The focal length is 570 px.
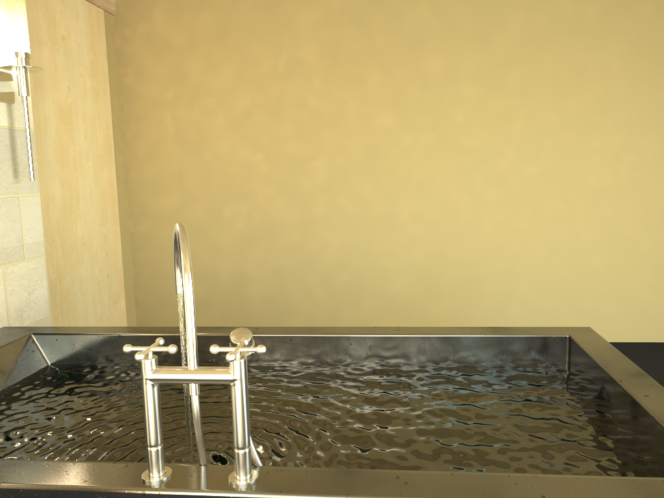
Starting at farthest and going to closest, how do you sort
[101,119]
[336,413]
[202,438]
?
[101,119] > [336,413] > [202,438]

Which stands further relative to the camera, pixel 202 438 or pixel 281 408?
pixel 281 408

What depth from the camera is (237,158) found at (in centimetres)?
434

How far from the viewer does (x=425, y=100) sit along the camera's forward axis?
163 inches

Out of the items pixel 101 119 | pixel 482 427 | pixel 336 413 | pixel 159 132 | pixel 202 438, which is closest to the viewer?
pixel 202 438

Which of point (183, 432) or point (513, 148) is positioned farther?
point (513, 148)

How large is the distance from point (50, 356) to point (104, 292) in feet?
6.84

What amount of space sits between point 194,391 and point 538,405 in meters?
1.01

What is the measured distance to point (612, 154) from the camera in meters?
4.04

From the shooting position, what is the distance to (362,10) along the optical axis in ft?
13.5

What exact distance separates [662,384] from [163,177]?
3.65 metres

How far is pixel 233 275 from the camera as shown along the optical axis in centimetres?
445

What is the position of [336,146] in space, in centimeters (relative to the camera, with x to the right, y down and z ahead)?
(4, -69, 425)

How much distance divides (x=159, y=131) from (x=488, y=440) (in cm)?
368

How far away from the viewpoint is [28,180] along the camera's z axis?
2750 mm

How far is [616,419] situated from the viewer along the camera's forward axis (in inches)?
57.5

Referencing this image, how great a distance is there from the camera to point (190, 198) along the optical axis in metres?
4.42

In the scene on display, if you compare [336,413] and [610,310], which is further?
[610,310]

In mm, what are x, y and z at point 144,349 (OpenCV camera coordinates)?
(-336, 196, 1032)

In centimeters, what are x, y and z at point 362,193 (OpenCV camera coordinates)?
(22, -35, 427)

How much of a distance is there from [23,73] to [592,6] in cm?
355

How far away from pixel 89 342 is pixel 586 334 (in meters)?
1.70

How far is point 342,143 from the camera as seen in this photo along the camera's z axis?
4237mm
